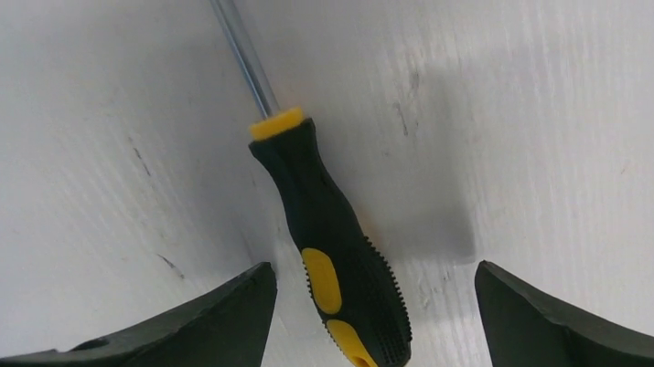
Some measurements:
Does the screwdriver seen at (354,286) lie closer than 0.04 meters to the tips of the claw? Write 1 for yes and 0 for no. 1
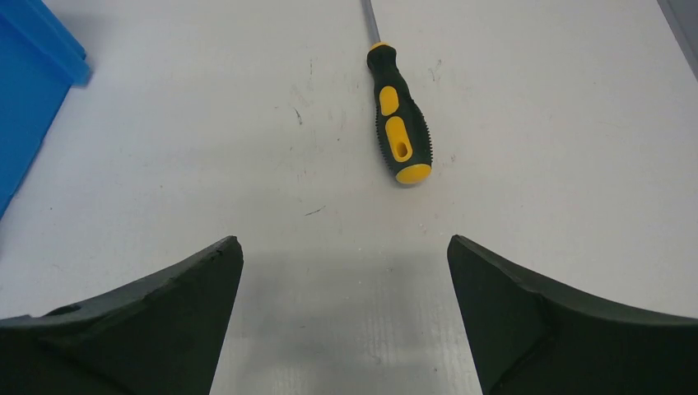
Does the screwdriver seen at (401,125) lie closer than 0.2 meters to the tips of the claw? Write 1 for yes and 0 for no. 1
